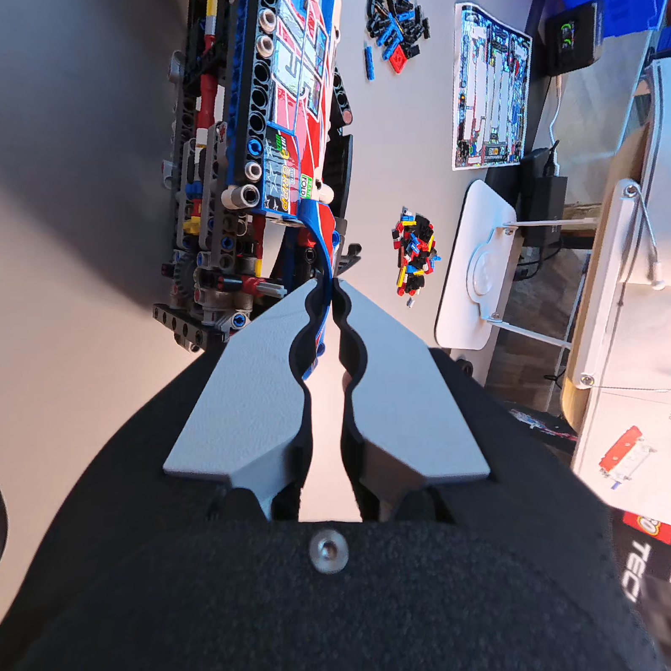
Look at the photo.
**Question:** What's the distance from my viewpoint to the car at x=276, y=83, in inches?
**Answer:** Roughly 4.7 in

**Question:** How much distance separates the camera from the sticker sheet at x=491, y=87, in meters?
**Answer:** Roughly 0.401 m

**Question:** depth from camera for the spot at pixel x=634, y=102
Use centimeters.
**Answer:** Roughly 324.1 cm

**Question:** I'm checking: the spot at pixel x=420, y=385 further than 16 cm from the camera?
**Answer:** No

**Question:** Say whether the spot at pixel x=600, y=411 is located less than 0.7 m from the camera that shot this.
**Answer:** Yes

